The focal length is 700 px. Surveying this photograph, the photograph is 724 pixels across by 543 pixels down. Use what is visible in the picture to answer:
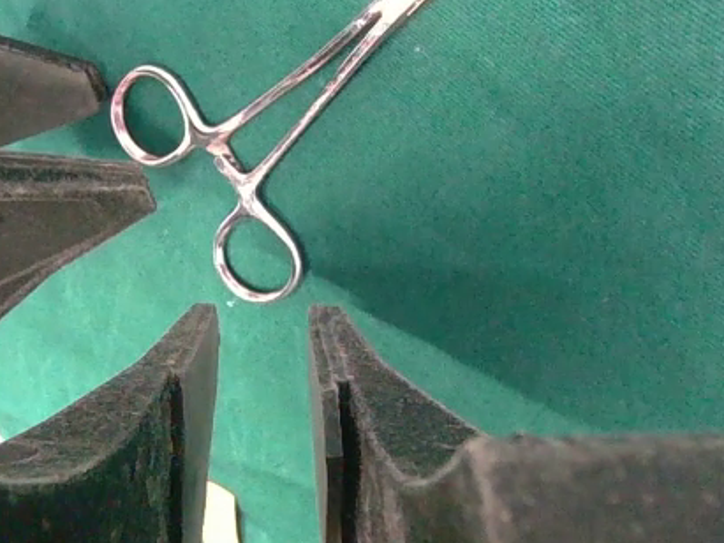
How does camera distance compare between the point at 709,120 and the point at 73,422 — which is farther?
the point at 709,120

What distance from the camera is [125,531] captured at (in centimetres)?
6.4

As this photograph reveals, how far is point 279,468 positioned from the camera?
0.21 meters

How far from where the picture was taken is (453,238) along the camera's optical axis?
5.50 inches

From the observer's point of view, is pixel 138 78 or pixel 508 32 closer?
pixel 508 32

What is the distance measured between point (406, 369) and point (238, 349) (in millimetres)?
52

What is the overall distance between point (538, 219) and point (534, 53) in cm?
3.0

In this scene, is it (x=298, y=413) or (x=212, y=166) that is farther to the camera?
(x=298, y=413)

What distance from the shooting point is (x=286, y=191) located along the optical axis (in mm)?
155

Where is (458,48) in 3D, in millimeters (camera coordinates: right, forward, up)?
(17, 121, 39)

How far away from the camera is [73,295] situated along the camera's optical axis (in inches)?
8.75

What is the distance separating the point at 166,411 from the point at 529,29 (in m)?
0.08

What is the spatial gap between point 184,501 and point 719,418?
0.306 feet

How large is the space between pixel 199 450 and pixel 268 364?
7.0 cm

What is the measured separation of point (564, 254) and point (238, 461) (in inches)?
5.10

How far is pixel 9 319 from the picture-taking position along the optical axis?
0.25 m

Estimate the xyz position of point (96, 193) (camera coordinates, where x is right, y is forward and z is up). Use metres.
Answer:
(-0.056, 0.140, 0.016)

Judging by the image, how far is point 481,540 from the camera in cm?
3.8

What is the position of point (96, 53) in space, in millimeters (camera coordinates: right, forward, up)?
(-67, 165, 54)

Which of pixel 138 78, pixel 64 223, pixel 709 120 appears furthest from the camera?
pixel 138 78

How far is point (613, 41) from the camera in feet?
0.35

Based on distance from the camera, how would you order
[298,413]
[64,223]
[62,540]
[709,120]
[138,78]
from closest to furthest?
[62,540] → [709,120] → [64,223] → [138,78] → [298,413]

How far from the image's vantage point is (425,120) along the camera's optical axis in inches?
5.13
